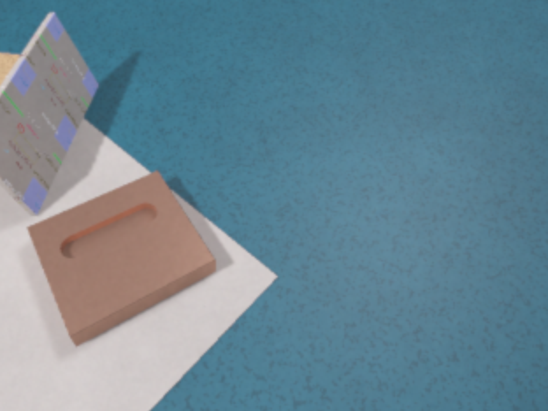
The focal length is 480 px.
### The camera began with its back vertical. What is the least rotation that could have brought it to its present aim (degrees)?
55

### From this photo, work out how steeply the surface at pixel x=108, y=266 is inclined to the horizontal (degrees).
0

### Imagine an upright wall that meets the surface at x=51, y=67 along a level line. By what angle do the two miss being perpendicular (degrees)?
74

